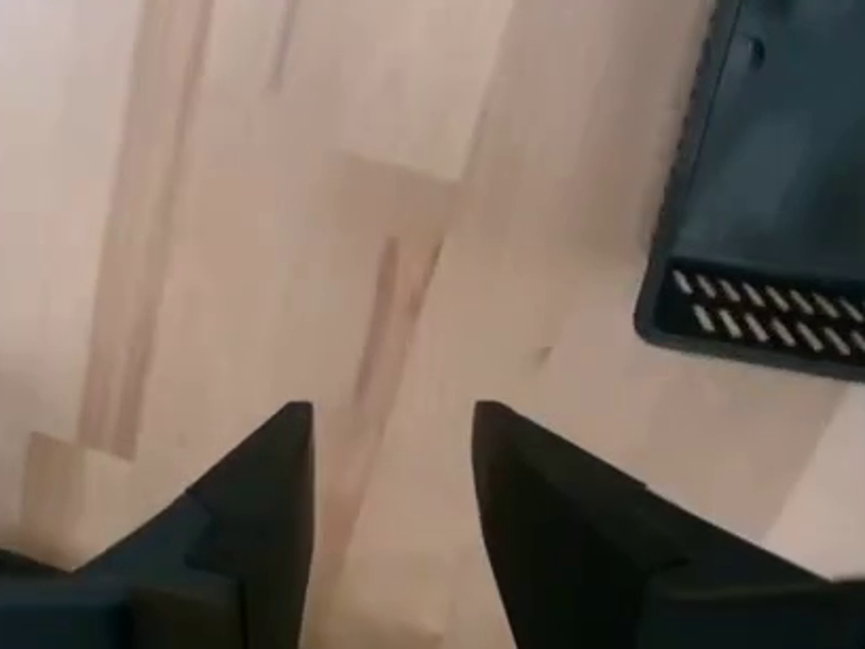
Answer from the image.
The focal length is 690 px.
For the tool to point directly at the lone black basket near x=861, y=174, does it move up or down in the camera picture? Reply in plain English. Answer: For pointing at the lone black basket near x=861, y=174, the required shift in the wrist image is up.
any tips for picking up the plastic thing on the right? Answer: Pinch it by its raised rim and lift it slowly, keeping it level.
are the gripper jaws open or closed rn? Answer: They're open, with nothing between the tips.
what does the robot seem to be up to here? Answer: Unclear, maybe approaching a dark tray
